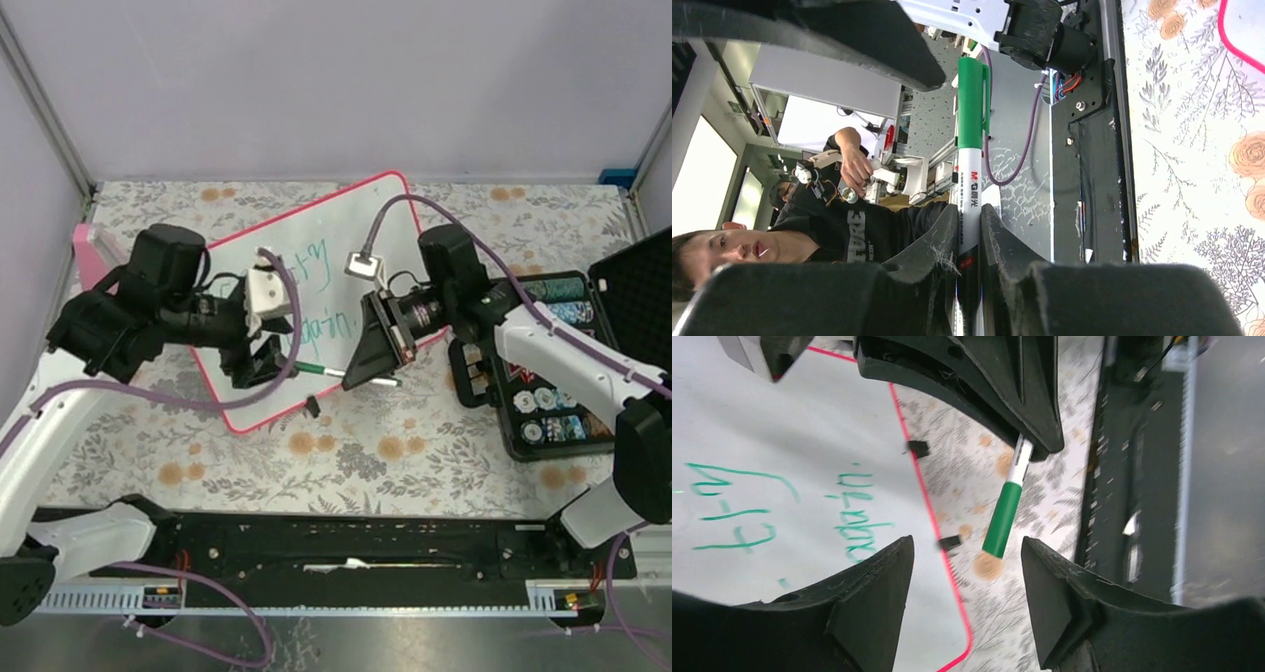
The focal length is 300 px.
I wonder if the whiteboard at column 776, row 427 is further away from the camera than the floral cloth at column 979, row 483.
no
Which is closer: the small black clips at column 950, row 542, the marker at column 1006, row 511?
the marker
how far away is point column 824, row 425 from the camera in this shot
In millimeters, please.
345 mm
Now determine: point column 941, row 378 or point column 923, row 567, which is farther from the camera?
point column 923, row 567
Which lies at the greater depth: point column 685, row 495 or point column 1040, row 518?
point column 1040, row 518
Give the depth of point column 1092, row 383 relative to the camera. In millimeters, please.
462 mm
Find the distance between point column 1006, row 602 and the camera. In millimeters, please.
412 mm
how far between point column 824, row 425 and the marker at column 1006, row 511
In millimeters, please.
279 mm
